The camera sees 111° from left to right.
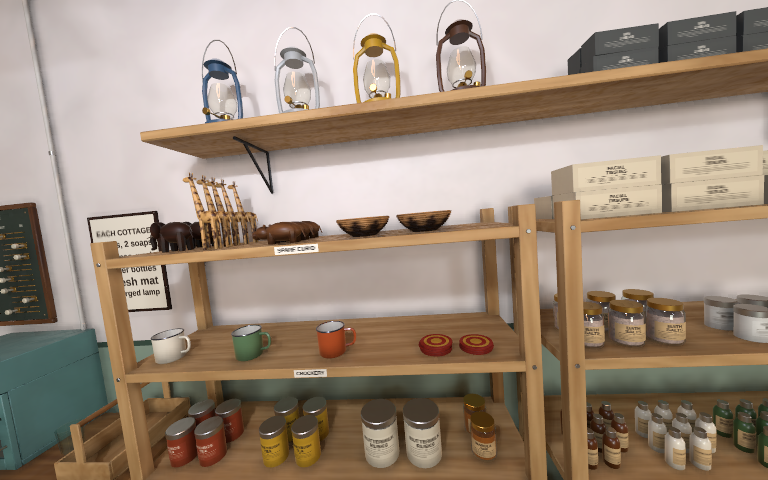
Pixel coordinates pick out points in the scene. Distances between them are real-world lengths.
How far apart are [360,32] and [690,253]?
142.7 centimetres

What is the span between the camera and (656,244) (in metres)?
0.965

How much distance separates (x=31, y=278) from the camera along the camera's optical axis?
120.9 centimetres

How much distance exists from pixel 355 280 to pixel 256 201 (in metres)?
0.512

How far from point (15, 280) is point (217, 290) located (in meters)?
0.961

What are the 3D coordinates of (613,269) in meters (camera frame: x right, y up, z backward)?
(0.837, -0.108, -0.986)

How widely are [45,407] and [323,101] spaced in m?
1.583

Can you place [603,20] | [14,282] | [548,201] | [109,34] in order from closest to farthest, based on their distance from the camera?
1. [548,201]
2. [603,20]
3. [109,34]
4. [14,282]

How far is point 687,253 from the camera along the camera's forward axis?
3.143 ft

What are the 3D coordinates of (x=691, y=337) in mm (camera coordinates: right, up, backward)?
(819, -260, -720)

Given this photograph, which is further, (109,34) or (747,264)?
(109,34)

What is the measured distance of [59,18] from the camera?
1.103 metres

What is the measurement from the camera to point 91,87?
1116 millimetres

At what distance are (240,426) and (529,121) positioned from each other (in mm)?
1505

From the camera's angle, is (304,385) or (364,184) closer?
(364,184)

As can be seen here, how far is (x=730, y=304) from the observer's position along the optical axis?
0.730 m

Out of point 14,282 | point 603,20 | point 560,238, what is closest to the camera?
point 560,238

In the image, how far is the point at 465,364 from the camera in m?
0.692

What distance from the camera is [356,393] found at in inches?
44.18

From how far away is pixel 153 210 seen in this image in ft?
3.733

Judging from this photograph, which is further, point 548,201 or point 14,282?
point 14,282

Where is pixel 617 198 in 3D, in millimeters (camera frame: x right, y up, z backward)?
(581, 103, -673)

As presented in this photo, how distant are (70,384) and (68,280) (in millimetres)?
440
